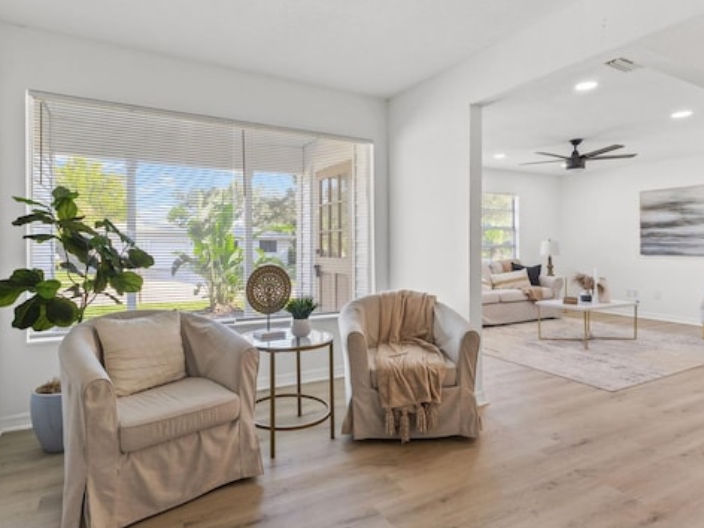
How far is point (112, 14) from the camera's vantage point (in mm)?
2527

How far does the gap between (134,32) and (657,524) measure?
3.76 meters

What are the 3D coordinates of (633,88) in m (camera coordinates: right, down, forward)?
(2.39, -1.50, 3.84)

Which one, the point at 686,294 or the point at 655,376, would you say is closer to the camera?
the point at 655,376

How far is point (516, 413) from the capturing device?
3132mm

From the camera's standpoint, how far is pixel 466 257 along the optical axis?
128 inches

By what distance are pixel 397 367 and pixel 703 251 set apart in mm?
6219

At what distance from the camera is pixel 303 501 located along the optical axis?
6.74 feet

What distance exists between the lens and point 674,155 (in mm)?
6679

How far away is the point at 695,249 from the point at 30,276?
7.92 m

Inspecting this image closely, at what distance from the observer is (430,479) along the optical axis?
2.25 metres

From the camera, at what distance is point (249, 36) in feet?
9.27

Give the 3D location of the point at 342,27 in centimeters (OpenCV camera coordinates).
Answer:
(-7, -148, 273)

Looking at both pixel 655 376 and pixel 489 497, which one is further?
pixel 655 376

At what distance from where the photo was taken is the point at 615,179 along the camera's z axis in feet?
24.7

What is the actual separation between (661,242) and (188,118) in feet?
23.1

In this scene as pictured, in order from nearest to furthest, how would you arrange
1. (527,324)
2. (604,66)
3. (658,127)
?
(604,66) → (658,127) → (527,324)

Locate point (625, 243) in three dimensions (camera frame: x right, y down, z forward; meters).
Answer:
(4.47, -0.34, 7.48)

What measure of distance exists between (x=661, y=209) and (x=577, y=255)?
5.21ft

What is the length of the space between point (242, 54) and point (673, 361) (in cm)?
480

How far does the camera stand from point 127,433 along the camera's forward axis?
1.81m

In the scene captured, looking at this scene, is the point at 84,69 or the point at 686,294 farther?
the point at 686,294

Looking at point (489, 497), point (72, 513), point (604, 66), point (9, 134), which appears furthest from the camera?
point (604, 66)
